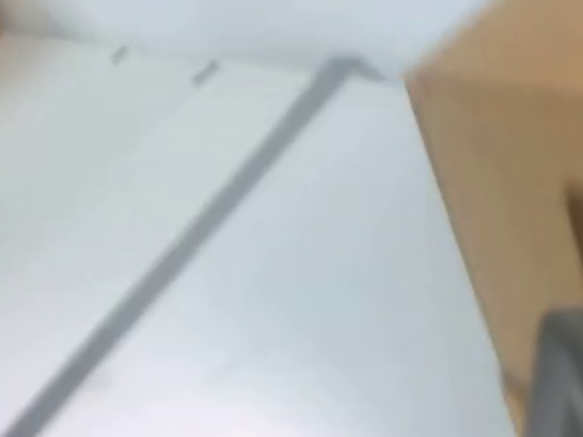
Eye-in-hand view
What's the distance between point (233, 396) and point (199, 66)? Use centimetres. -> approximately 51.0 cm
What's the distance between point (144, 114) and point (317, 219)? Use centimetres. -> approximately 31.2 cm
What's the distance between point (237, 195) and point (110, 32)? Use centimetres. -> approximately 40.4 cm
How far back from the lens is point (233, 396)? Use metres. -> approximately 0.754 m
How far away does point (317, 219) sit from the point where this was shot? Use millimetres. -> approximately 890 mm
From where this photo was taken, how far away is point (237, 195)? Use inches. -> approximately 37.7 in
